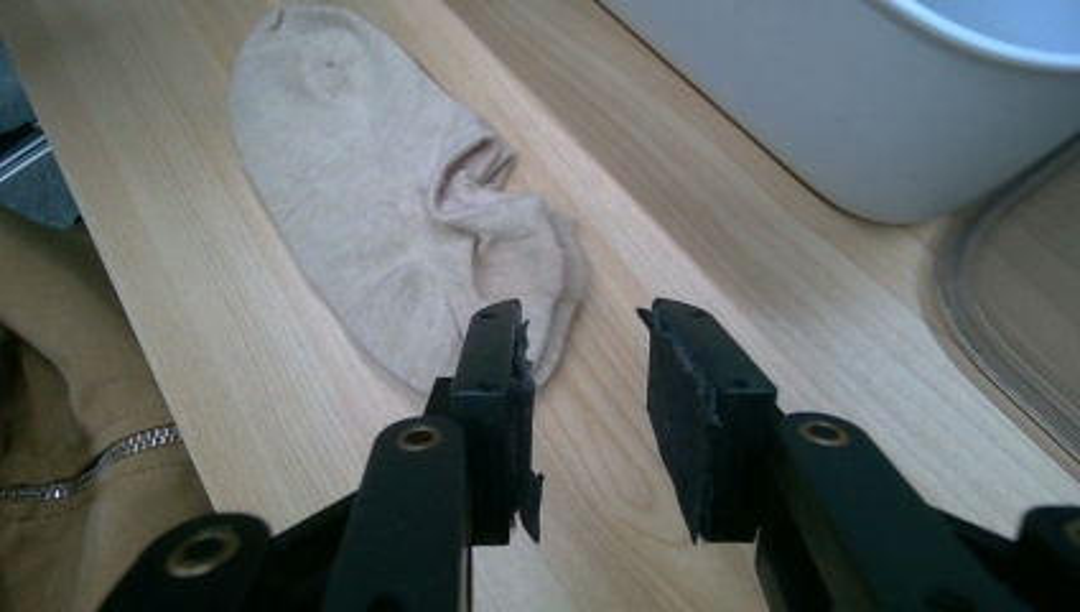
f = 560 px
1. How far into the scene is the sock seen at (383, 192), counting from the camera, in centimeters?
approximately 20.9cm
2. Teleop here, how wide is the sock seen at (383, 192) so I can set the jaws, in centimeters?
approximately 8.7cm
